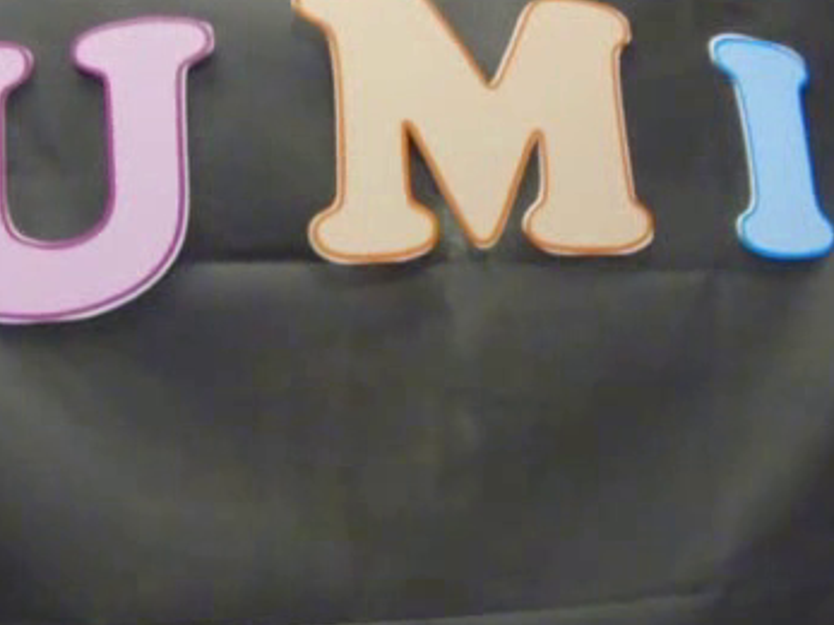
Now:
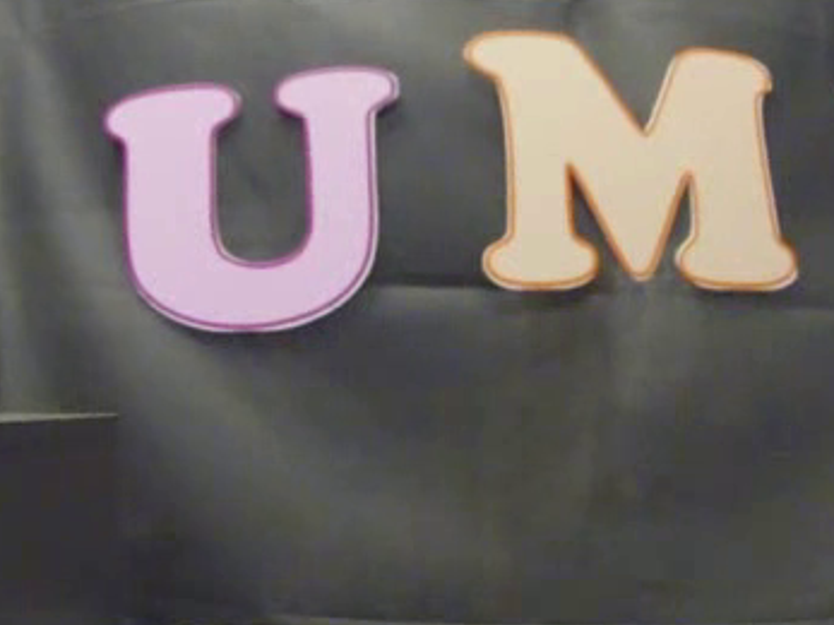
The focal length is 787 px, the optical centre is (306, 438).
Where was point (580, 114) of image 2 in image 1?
[420, 67]
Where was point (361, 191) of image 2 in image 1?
[171, 157]
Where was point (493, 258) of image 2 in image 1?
[321, 229]
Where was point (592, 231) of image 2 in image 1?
[432, 197]
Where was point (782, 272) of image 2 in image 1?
[636, 235]
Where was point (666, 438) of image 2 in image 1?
[514, 418]
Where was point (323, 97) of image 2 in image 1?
[127, 52]
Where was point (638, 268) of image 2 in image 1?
[481, 234]
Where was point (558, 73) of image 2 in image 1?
[397, 22]
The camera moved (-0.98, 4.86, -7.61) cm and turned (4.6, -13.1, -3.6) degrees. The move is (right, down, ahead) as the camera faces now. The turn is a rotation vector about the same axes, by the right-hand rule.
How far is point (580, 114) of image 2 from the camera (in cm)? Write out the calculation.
Match in image 1: (420, 67)
Lens distortion: too large to triangulate
Estimated depth ≈ 67.4 cm
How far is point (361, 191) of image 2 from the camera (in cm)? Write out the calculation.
Match in image 1: (171, 157)
Lens distortion: too large to triangulate
Estimated depth ≈ 72.3 cm
